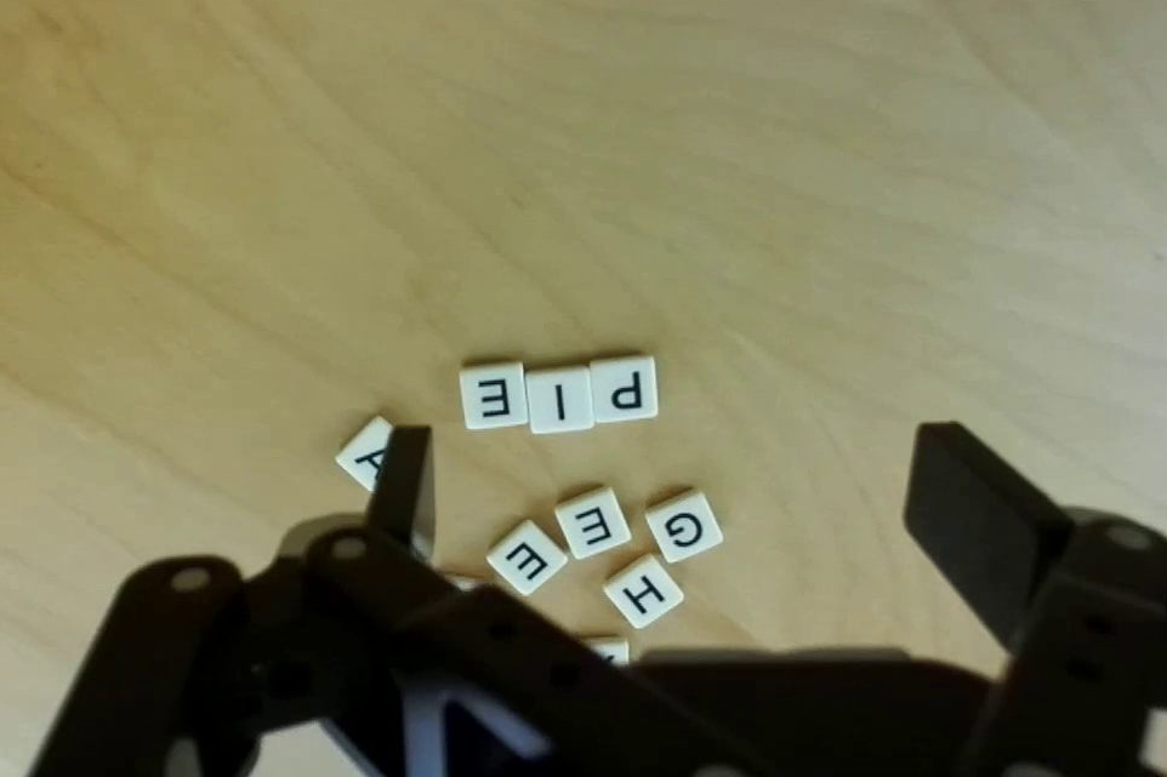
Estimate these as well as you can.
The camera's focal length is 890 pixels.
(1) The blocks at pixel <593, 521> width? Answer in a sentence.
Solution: The width across the blocks at pixel <593, 521> works out to 0.8 inches.
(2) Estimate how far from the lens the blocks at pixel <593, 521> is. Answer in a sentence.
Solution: The distance between the camera and the blocks at pixel <593, 521> comes out to 10.6 inches.
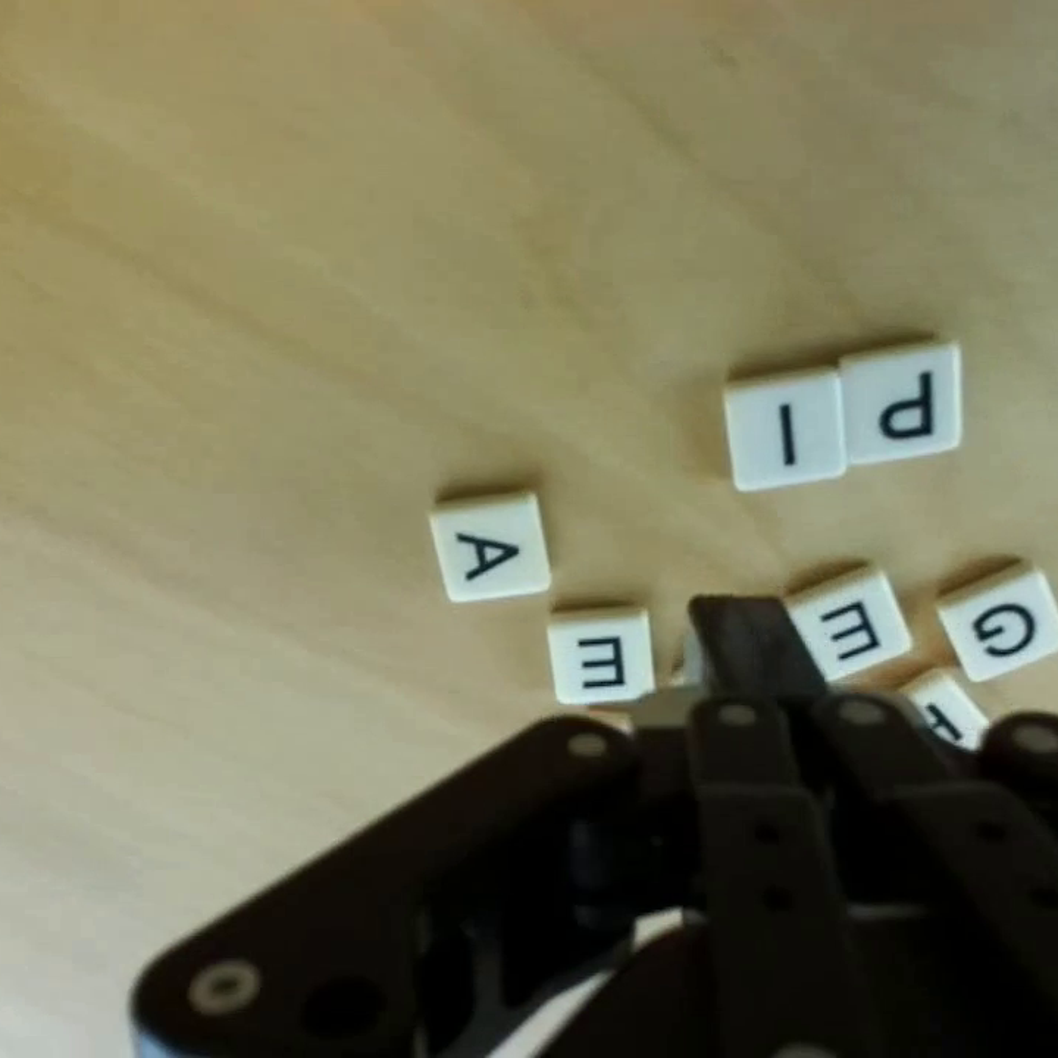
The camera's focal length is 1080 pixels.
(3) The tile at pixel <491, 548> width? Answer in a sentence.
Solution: The width across the tile at pixel <491, 548> works out to 0.8 inches.
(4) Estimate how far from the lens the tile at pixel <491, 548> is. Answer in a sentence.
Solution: The distance between the camera and the tile at pixel <491, 548> comes out to 7.5 inches.
